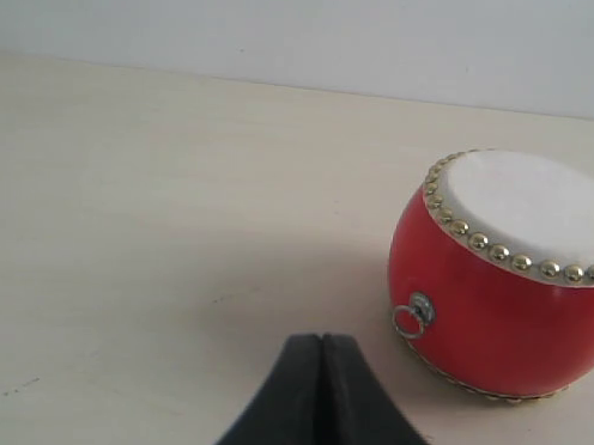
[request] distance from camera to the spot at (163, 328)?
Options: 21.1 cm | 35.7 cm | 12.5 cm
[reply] 35.7 cm
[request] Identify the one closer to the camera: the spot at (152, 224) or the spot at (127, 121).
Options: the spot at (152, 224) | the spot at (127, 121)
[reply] the spot at (152, 224)
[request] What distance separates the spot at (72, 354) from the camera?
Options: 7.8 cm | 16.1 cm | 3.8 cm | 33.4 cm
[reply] 33.4 cm
